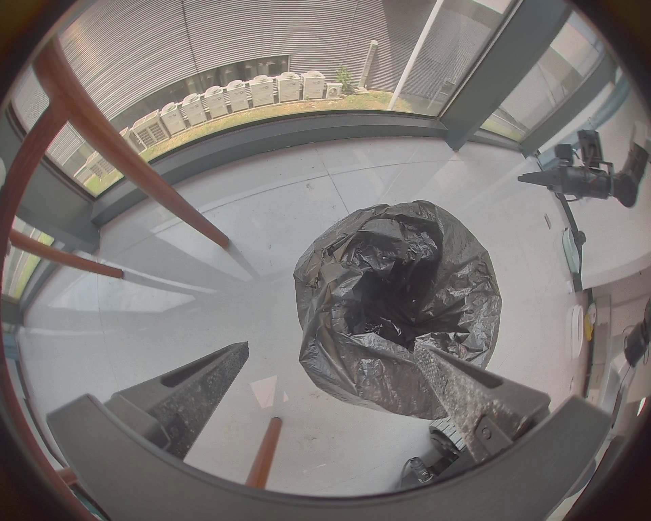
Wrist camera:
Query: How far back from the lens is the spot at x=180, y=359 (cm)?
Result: 29.5
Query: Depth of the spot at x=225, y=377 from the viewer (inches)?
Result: 2.7
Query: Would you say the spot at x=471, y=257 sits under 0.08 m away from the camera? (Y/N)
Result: N.
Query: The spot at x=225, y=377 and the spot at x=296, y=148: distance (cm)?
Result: 57.6
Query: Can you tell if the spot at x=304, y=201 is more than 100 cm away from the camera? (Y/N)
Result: N.
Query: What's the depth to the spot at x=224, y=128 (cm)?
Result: 40.4
